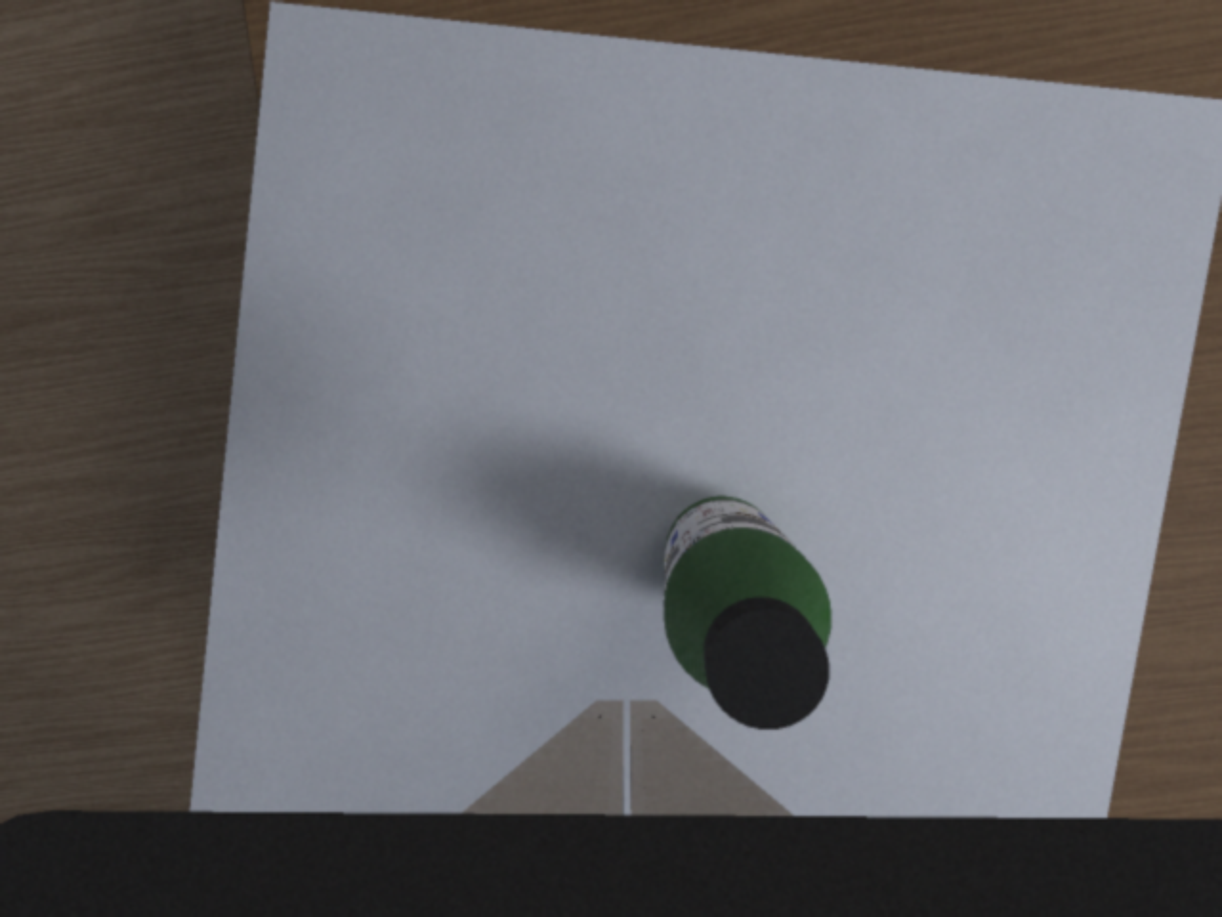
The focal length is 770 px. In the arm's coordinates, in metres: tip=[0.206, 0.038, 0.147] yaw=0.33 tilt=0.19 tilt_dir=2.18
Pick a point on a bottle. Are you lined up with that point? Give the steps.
Bottle: at (755, 633)
Where the gripper would land: (653, 516)
Gap right in the image ≈ 0.027 m
Gap up in the image ≈ -0.006 m
Image right, in the arm's axes = (cos(yaw), sin(yaw)) = (cos(0.33), sin(0.33)) = (0.946, 0.324)
Image up, in the arm's axes = (-sin(yaw), cos(yaw)) = (-0.324, 0.946)
Move = gap right × image right + gap up × image up = 0.027 × (0.946, 0.324) + (-0.006) × (-0.324, 0.946) = (0.027, 0.003) m
Target = tip + move = (0.206, 0.038) + (0.027, 0.003) = (0.233, 0.041) m
Length of the move = √(0.027² + 0.003²) = 0.027 m
Lined up (within 0.02 m)? 0.027 ≥ 0.02, so no
